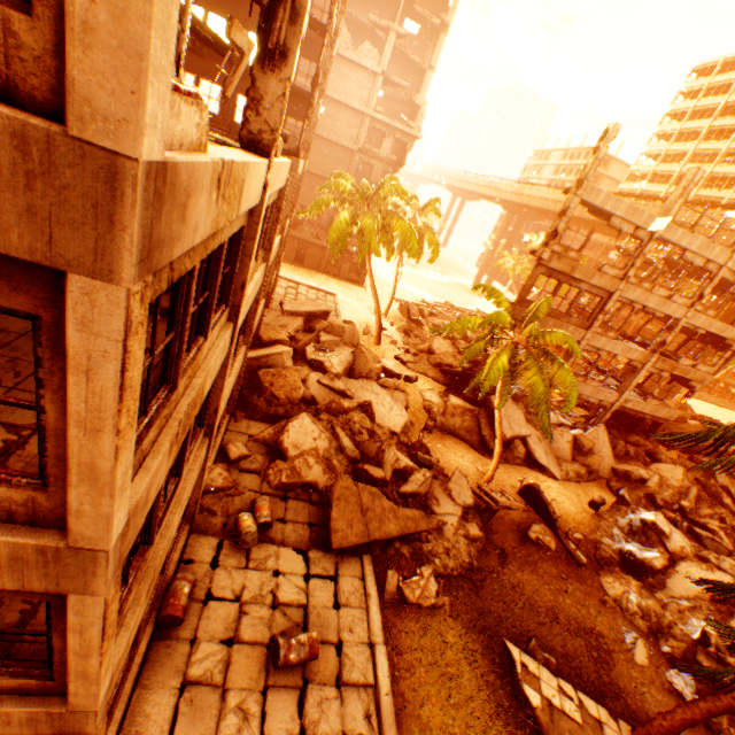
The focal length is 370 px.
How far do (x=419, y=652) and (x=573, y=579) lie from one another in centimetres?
836

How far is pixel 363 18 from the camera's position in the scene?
39312mm

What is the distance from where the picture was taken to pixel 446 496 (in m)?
15.0

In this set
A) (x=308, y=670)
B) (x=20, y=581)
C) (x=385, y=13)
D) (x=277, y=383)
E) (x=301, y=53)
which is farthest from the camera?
(x=385, y=13)

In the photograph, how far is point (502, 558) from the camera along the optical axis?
14.4 metres

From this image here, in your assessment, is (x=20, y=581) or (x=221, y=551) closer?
(x=20, y=581)

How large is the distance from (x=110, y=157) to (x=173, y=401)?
3261mm

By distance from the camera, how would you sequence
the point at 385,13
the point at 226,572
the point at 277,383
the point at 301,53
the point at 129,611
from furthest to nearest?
the point at 385,13
the point at 301,53
the point at 277,383
the point at 226,572
the point at 129,611

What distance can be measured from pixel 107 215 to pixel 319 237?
39.0 meters

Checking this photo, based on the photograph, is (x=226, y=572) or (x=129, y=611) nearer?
(x=129, y=611)

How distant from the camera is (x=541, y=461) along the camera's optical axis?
19.5 meters

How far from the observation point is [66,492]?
286 cm

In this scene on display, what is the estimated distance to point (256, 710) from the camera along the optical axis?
7.38 m

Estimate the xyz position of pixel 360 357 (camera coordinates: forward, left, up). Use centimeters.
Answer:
(1961, 40, 52)

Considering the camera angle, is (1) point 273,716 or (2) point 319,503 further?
(2) point 319,503

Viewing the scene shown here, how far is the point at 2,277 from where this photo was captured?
81.6 inches

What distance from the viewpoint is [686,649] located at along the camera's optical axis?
497 inches

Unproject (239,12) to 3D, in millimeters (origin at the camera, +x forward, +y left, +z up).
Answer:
(19547, 6811, 18905)

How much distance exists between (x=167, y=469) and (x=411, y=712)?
852 centimetres

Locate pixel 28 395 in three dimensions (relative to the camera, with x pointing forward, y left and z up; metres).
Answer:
(4.15, 3.83, -0.32)

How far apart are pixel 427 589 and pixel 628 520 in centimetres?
1239

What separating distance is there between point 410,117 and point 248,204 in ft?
135

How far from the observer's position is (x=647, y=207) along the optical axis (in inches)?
1609
